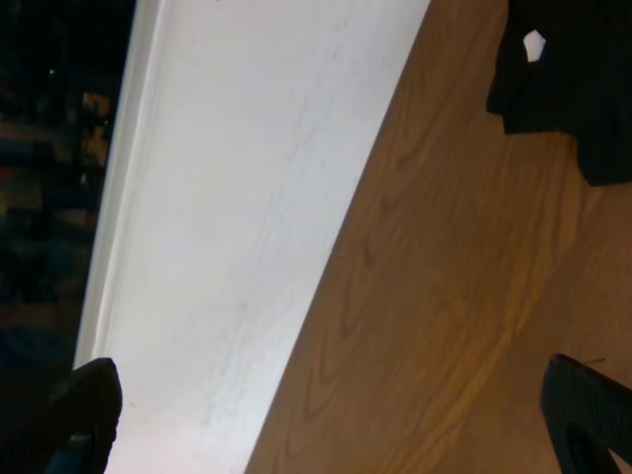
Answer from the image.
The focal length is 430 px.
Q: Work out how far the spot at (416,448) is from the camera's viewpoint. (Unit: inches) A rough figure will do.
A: ~24 inches
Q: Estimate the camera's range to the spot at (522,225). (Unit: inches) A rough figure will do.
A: ~20 inches
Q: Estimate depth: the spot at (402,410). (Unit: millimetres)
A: ~633 millimetres
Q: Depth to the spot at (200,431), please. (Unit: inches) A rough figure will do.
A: ~33 inches
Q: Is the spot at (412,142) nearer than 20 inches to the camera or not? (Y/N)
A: N
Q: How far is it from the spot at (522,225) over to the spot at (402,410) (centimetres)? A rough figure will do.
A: ~32 centimetres
